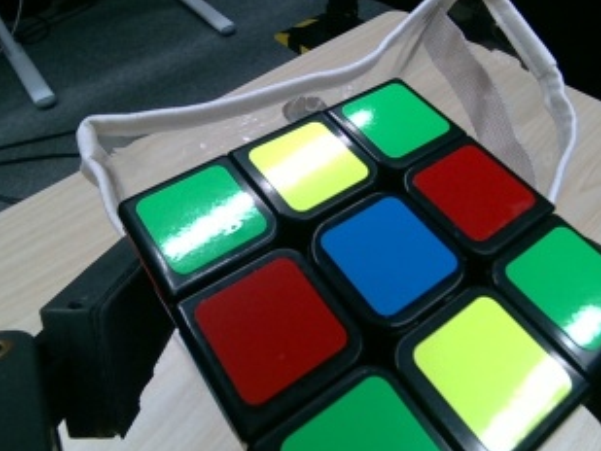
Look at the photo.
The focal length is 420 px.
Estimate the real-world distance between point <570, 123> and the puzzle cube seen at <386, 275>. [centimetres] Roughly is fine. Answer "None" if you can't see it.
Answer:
19 centimeters.
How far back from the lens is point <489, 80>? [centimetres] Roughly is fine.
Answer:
26 centimeters.
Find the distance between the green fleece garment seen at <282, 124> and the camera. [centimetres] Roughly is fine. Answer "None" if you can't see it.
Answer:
None
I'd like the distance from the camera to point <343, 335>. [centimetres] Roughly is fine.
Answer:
6 centimeters.
